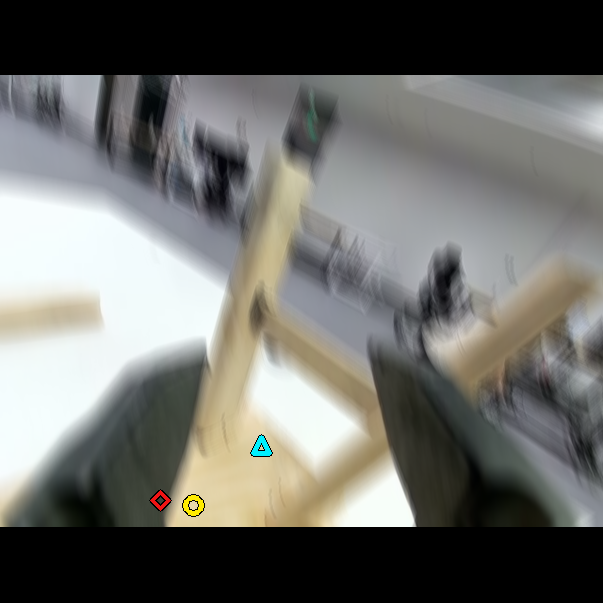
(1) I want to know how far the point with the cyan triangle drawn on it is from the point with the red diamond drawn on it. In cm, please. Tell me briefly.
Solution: Around 18 centimeters.
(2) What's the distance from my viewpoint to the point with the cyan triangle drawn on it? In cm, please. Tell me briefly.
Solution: It's 24 centimeters away.
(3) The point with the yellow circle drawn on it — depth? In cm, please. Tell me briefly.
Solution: Maybe 18 centimeters.
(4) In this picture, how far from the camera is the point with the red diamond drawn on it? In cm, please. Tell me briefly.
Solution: Approximately 7 centimeters.
